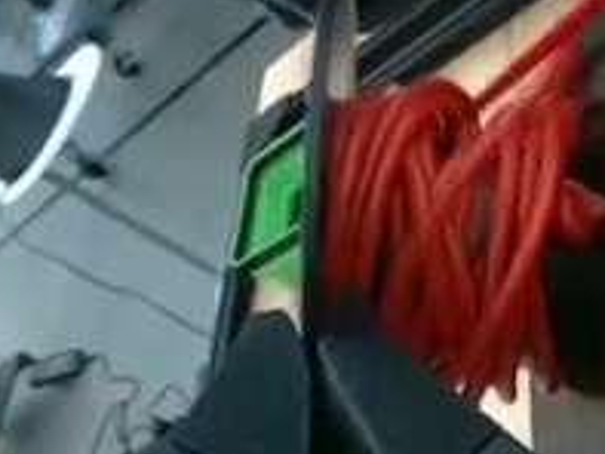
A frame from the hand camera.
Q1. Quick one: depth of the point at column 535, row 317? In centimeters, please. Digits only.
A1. 12.5

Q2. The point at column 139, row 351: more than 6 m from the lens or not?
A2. no

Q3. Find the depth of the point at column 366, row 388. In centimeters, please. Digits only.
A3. 8.5

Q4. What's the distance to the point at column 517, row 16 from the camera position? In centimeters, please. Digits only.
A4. 73.6

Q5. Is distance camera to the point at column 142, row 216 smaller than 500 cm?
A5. yes

